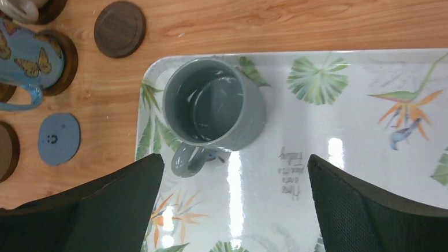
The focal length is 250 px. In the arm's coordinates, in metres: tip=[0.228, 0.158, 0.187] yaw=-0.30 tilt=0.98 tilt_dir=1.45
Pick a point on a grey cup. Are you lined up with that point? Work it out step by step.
Grey cup: pixel (215, 112)
Where the gripper would land, going straight down: (272, 156)
Offset right in the picture ≈ -0.075 m
Offset up in the picture ≈ 0.056 m
Picture right, in the arm's axes = (cos(yaw), sin(yaw)) = (cos(-0.30), sin(-0.30)) = (0.955, -0.296)
Picture up, in the arm's axes = (-sin(yaw), cos(yaw)) = (0.296, 0.955)
Move = offset right * picture right + offset up * picture up = -0.075 * (0.955, -0.296) + 0.056 * (0.296, 0.955) = (-0.055, 0.076) m
New position = tip + move = (0.228, 0.158) + (-0.055, 0.076) = (0.173, 0.234) m
Distance to move = sqrt((-0.055)^2 + 0.076^2) = 0.094 m
Lined up (within 0.02 m)? 0.094 >= 0.02, so no
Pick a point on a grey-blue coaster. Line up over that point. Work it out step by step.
Grey-blue coaster: pixel (58, 141)
Where the gripper would land, going straight down: (272, 156)
Offset right in the picture ≈ -0.345 m
Offset up in the picture ≈ 0.020 m
Picture right, in the arm's axes = (cos(yaw), sin(yaw)) = (cos(-0.30), sin(-0.30)) = (0.955, -0.296)
Picture up, in the arm's axes = (-sin(yaw), cos(yaw)) = (0.296, 0.955)
Move = offset right * picture right + offset up * picture up = -0.345 * (0.955, -0.296) + 0.020 * (0.296, 0.955) = (-0.324, 0.121) m
New position = tip + move = (0.228, 0.158) + (-0.324, 0.121) = (-0.096, 0.279) m
Distance to move = sqrt((-0.324)^2 + 0.121^2) = 0.346 m
Lined up before moving (within 0.02 m)? 0.346 >= 0.02, so no
